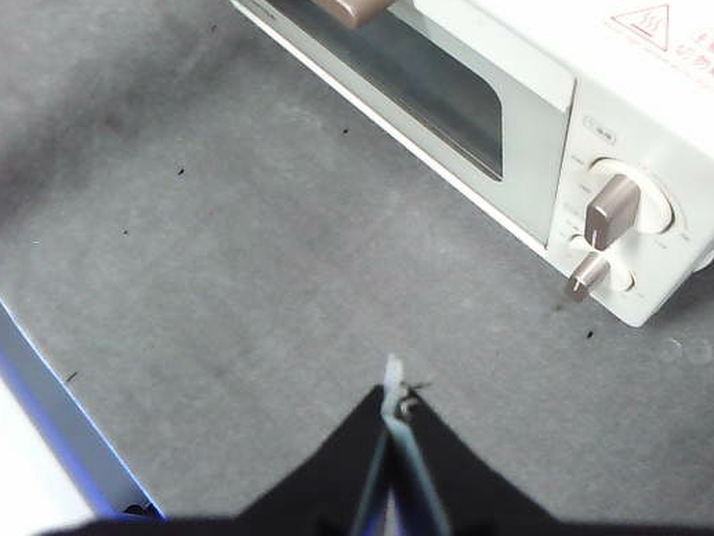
(1) is pixel <659, 260> nearer to camera compared to pixel <431, 184>
Yes or no?
Solution: Yes
(2) need distance pixel <100, 119> to pixel <49, 265>
In inches, please.
Solution: 4.7 in
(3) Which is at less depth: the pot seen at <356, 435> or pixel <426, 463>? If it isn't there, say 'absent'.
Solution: absent
(4) Where in the image can you see an oven? If it isn't there, say 'absent'.
Solution: <522, 75>
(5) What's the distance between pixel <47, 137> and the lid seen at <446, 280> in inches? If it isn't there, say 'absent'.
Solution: absent
